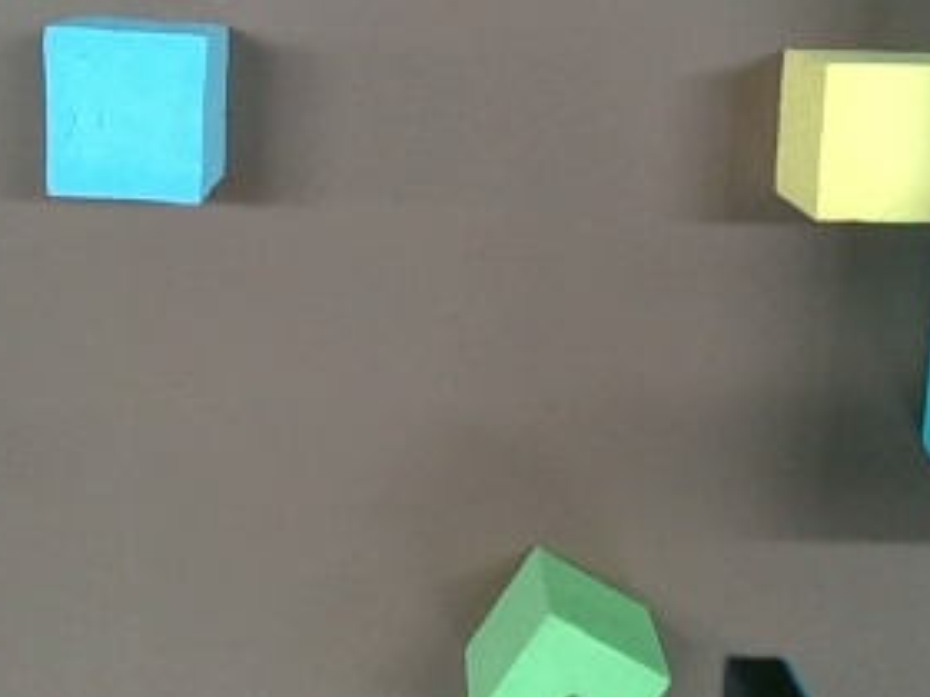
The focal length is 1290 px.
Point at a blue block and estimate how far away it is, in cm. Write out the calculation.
Location: (134, 81)
Opposite edges: (131, 199), (137, 20)
Apparent size = sqrt((137 - 131)^2 + (199 - 20)^2) = 179 px
True size: about 6.6 cm
Depth = focal length * true size / apparent size = 1290 * 6.6 / 179 = 47.6 cm
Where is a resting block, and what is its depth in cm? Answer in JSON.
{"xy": [569, 668], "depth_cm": 52.0}
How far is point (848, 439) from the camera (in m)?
0.568
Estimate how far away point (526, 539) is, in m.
0.577
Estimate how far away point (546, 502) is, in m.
0.573
